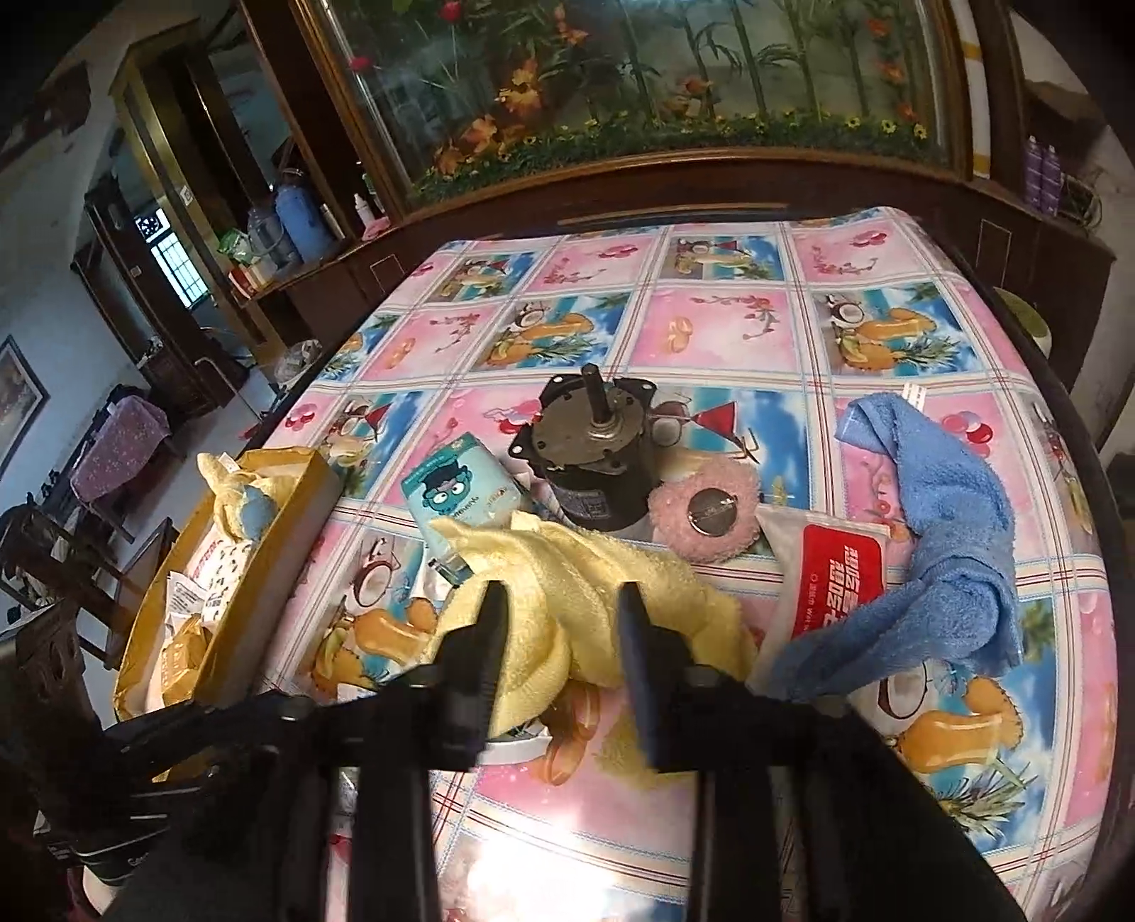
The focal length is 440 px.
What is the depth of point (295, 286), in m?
1.38
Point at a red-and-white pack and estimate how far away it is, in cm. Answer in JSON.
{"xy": [838, 568], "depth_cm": 14.4}
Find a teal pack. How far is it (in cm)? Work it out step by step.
Pixel: (462, 497)
Edge pixels: (415, 524), (501, 464)
Size in the image = √((501 − 415)² + (524 − 464)²) = 105 px
True size ≈ 5.6 cm
Depth = focal length × true size / size in the image = 440 × 5.6 / 105 = 23.5 cm
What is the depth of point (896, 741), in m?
0.12
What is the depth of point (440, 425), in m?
0.34
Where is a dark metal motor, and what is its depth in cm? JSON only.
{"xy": [589, 447], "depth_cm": 19.6}
